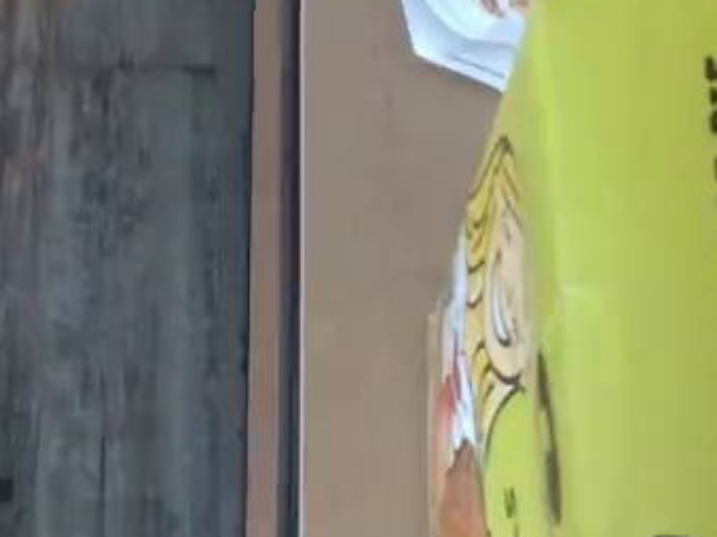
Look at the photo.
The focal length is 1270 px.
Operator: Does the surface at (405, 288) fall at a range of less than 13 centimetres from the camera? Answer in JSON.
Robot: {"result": false}
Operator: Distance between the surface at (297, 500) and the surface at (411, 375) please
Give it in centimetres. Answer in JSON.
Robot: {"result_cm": 3.7}
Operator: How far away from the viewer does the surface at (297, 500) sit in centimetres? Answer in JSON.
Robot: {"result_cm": 28.4}
